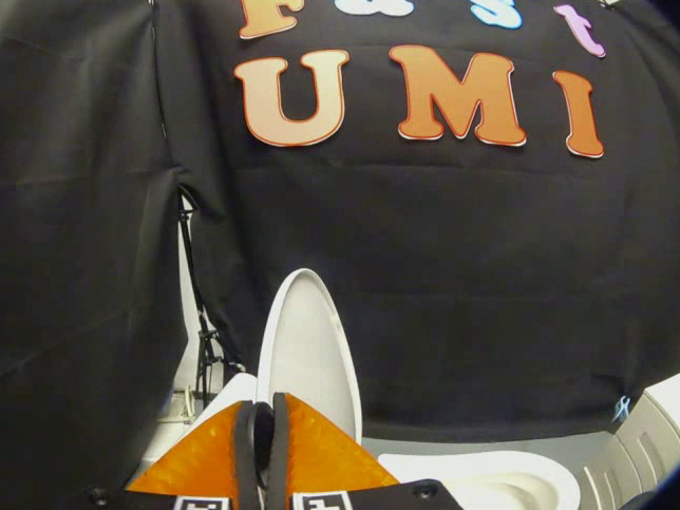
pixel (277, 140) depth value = 100.2 centimeters
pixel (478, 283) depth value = 102.9 centimeters
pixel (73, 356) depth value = 60.8 centimeters
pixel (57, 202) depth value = 57.3 centimeters
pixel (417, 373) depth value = 115.8 centimeters
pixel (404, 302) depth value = 108.9 centimeters
